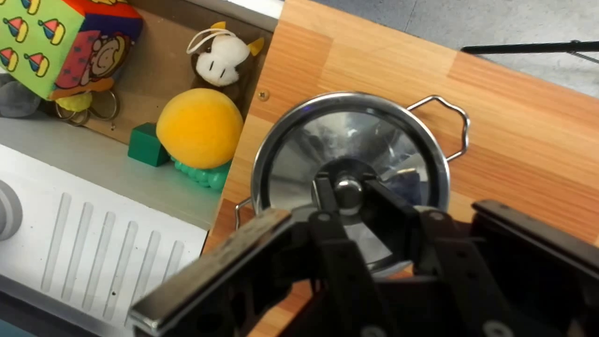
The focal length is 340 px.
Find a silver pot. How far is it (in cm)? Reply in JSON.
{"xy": [348, 135], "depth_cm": 17.5}
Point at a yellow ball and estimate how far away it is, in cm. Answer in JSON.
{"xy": [200, 122], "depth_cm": 25.9}
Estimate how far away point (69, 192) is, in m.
0.261
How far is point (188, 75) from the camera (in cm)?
32.9
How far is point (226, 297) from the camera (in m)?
0.088
